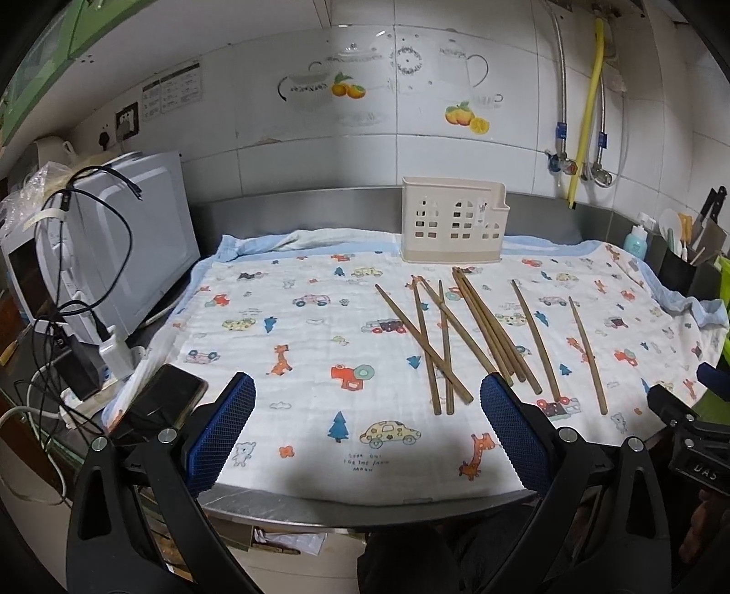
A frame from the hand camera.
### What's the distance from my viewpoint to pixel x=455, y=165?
Approximately 52.8 centimetres.

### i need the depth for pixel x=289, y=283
44.0 centimetres.

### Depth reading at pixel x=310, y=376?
It's 28.0 centimetres away.

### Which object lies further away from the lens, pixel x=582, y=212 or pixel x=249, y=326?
Pixel x=582, y=212 is the more distant one.

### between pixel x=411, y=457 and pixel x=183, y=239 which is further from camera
Farther: pixel x=183, y=239

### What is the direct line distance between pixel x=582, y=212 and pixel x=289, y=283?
roughly 72.8 centimetres

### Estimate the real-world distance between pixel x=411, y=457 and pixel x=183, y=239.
About 52.9 centimetres, straight-line.

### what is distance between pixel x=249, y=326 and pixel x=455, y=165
About 49.8 centimetres, straight-line.

